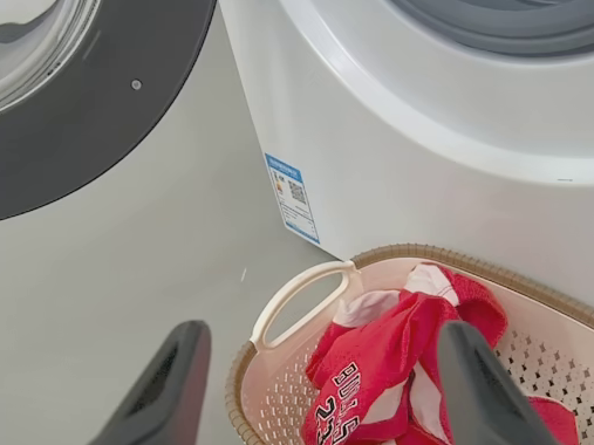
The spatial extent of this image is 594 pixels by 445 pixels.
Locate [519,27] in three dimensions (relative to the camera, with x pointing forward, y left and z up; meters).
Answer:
(0.357, -0.137, 0.120)

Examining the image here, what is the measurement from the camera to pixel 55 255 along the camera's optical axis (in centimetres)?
85.5

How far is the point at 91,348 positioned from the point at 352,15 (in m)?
0.486

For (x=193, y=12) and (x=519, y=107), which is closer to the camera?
(x=519, y=107)

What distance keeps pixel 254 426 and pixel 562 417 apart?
0.220 metres

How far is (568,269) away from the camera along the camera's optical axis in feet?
1.325

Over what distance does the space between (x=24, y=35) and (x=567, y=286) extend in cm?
44.1

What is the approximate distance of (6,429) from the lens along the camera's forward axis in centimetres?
62.0

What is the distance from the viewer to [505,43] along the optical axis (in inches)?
14.62

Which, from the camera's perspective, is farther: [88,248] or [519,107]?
[88,248]

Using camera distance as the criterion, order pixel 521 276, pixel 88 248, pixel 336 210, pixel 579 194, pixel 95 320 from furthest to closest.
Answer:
pixel 88 248, pixel 95 320, pixel 336 210, pixel 521 276, pixel 579 194

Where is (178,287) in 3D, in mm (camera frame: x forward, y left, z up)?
(743, 153, -84)

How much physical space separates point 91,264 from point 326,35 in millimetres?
505

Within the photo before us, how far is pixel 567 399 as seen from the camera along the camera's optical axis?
426mm

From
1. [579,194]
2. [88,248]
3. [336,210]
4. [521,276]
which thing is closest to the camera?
[579,194]

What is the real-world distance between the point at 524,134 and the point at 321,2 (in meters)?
0.201

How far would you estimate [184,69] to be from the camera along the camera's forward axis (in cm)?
49.9

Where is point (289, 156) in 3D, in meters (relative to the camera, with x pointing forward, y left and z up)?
(0.633, 0.008, 0.072)

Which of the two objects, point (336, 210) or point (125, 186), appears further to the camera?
point (125, 186)

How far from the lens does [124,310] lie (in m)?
0.731

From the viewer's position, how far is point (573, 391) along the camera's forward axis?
1.380ft

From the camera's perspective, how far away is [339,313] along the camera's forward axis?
48.4cm

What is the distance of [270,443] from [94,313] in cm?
39.8
